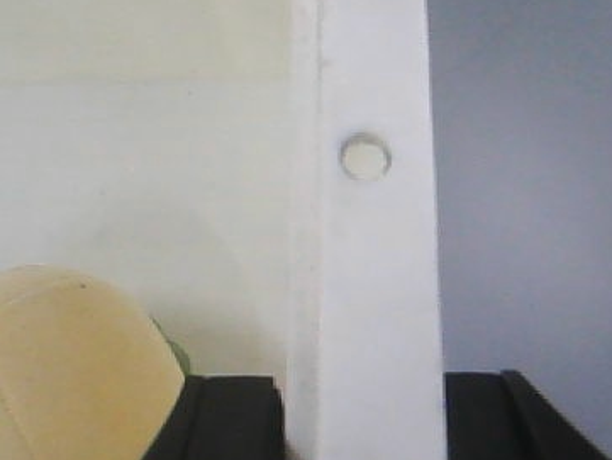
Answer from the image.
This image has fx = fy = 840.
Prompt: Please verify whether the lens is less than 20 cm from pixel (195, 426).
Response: yes

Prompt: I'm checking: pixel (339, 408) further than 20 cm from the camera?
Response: no

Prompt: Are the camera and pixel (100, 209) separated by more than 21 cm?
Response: yes

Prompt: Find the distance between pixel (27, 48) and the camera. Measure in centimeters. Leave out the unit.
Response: 34.0

